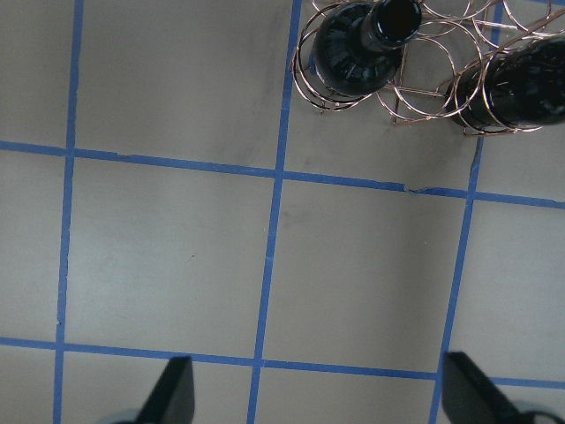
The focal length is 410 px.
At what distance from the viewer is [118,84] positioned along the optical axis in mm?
464

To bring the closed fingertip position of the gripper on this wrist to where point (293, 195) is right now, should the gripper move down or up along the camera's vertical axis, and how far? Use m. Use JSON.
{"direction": "up", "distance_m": 0.077}

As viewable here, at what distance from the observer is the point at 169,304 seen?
0.500 m

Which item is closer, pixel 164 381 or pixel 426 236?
pixel 164 381

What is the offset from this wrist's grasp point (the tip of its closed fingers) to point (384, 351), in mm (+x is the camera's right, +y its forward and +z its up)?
(113, 360, -121)

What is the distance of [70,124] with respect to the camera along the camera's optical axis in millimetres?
468

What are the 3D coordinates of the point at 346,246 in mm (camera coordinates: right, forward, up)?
(72, 500, -46)

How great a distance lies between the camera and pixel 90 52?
0.459 m

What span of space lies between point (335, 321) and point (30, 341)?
376 millimetres

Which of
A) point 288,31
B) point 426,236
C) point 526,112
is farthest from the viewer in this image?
point 426,236

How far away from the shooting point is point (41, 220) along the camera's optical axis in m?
0.480

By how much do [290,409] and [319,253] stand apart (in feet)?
0.684

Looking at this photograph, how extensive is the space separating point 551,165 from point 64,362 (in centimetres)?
64.8

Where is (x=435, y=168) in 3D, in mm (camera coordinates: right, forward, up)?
(179, 493, 50)

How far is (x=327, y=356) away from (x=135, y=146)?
349 millimetres

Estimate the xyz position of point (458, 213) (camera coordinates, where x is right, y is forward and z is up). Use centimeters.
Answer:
(21.0, 50.1, -0.5)

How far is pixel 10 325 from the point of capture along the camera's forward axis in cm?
49.4

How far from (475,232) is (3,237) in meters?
0.570

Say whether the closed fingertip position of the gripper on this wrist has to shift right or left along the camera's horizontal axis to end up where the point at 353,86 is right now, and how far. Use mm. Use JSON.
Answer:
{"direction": "right", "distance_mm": 41}

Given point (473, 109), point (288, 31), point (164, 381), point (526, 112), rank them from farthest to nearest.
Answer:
point (288, 31), point (473, 109), point (526, 112), point (164, 381)

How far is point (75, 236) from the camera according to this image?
48.4 cm

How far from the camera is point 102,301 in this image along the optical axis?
495 mm

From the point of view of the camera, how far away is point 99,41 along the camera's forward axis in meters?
0.458

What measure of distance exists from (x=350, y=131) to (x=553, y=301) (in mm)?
342

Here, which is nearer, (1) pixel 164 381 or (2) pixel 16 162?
(1) pixel 164 381

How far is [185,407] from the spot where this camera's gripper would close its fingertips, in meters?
0.051

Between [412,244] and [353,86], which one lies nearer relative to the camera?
[353,86]
